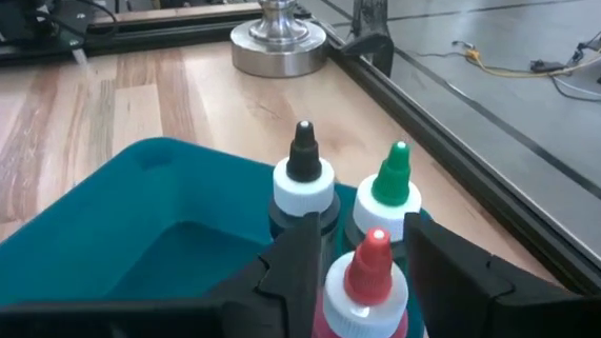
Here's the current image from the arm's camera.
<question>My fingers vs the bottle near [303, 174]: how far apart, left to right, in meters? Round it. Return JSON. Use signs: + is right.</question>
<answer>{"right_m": -0.02}</answer>
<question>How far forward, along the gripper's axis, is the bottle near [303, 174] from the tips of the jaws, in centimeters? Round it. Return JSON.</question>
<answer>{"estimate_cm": 3}</answer>
